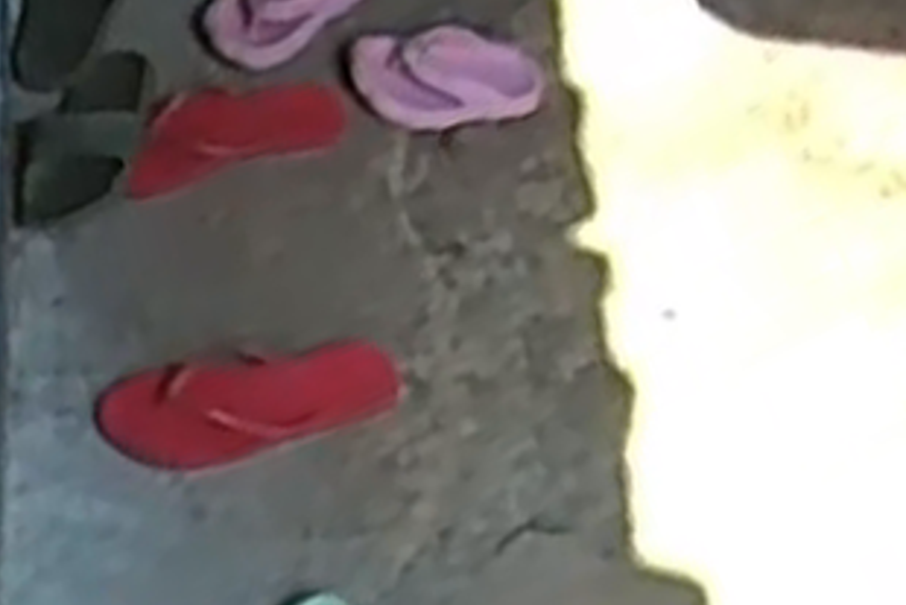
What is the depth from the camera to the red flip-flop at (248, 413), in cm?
181.1
